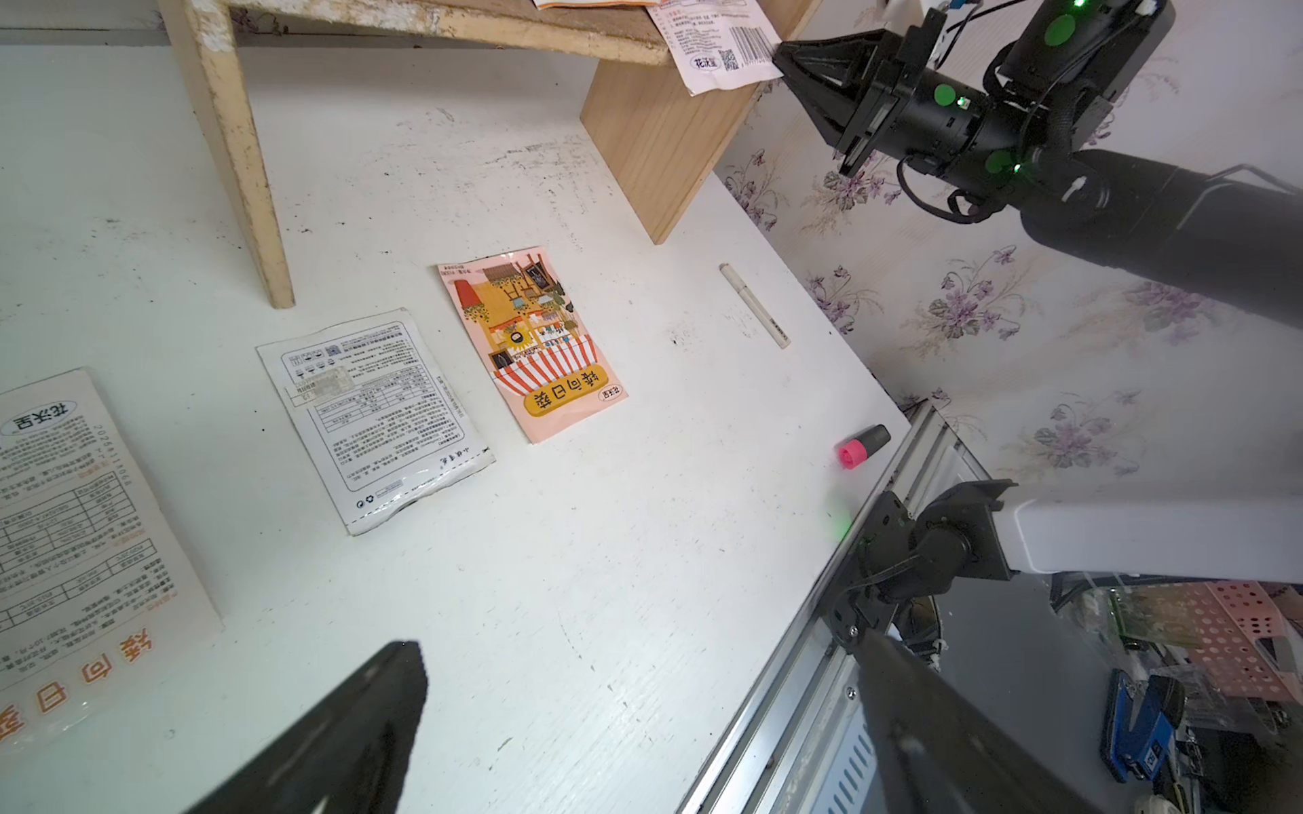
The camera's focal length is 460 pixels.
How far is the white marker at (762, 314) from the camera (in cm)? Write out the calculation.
True size ~ 13.3 cm
Endpoints: (722, 263), (787, 346)
Size in the image = sqrt((787 - 722)**2 + (346 - 263)**2) = 105 px
Depth = focal length * true size / size in the image = 460 * 13.3 / 105 = 58.3 cm
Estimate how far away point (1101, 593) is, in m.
0.65
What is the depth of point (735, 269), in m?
0.62
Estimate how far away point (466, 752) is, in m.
0.28
